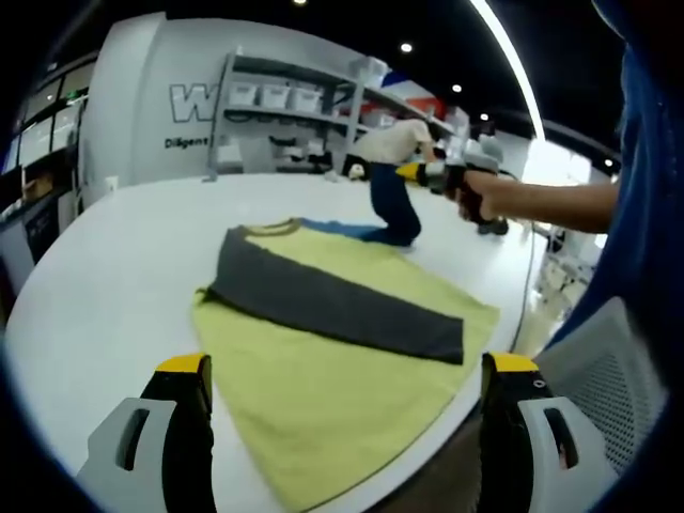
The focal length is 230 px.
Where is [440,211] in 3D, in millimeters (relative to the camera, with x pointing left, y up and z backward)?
(-433, 208, -973)

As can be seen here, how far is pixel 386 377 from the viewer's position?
0.187 m

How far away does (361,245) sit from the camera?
44.6 centimetres

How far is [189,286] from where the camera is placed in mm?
242

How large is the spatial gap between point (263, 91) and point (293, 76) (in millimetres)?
736

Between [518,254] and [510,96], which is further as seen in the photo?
[510,96]

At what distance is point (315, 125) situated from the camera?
2.716 meters

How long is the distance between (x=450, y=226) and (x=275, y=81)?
2727 mm

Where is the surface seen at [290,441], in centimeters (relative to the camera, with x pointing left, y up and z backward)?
(4.1, -13.3, -11.9)

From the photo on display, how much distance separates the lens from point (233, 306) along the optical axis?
0.759 feet

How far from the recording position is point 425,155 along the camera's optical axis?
1.546 m

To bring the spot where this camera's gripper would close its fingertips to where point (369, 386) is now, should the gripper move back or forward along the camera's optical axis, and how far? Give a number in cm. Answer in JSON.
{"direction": "forward", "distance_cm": 5.3}

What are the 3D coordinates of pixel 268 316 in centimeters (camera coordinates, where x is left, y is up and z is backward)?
(8.4, -6.5, -22.8)

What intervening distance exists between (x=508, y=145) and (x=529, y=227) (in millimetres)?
4601

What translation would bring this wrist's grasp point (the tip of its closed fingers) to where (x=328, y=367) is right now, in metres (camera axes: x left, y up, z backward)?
(0.014, -0.051, -0.065)

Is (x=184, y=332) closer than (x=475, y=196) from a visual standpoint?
Yes

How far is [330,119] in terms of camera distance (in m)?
2.132

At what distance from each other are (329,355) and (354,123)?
8.819ft

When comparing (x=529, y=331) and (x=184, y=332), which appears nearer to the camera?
(x=184, y=332)

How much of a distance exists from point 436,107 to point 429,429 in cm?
552.6

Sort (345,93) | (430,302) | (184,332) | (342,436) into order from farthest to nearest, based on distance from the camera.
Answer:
(345,93)
(430,302)
(184,332)
(342,436)

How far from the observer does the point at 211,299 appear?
0.228 m

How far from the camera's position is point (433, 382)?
0.186 m

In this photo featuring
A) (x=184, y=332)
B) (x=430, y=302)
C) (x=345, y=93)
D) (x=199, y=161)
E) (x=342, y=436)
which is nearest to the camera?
(x=342, y=436)

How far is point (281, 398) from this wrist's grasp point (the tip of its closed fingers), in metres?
0.085

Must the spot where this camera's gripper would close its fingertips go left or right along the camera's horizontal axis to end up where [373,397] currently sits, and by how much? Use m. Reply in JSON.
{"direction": "right", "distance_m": 0.025}

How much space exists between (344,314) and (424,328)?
0.099 metres
